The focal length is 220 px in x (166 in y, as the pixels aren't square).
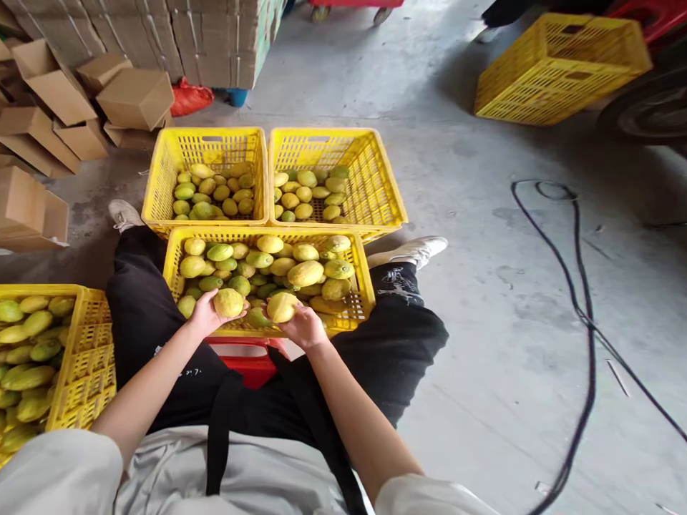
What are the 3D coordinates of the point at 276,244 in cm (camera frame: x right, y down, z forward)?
(-15.5, -4.6, 56.9)

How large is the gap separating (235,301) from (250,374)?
0.571ft

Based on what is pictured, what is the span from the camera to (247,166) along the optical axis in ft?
2.500

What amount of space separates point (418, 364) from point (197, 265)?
20.08 inches

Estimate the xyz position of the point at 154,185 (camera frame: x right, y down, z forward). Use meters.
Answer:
(-0.509, -0.292, 0.493)

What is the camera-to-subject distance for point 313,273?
1.854ft

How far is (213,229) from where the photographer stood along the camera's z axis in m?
0.511

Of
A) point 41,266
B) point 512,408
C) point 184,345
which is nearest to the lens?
point 184,345

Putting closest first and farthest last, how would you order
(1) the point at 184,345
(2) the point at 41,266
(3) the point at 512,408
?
(1) the point at 184,345 → (2) the point at 41,266 → (3) the point at 512,408

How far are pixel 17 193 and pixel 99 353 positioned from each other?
696 millimetres

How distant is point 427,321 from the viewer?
22.01 inches

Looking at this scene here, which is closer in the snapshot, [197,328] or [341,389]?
[197,328]

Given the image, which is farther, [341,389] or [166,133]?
[166,133]

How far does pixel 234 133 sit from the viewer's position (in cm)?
66.5

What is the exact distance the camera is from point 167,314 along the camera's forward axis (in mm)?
332

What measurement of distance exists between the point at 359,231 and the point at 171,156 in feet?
2.360

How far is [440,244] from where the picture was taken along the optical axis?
978 mm

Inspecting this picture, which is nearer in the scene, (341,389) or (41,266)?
(341,389)

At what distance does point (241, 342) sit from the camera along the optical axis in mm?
577

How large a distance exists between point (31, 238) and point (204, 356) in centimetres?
81.6

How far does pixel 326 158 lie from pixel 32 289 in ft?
3.622

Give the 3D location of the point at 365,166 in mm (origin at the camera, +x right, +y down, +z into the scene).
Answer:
(60, -402, 877)

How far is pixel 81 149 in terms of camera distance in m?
0.557
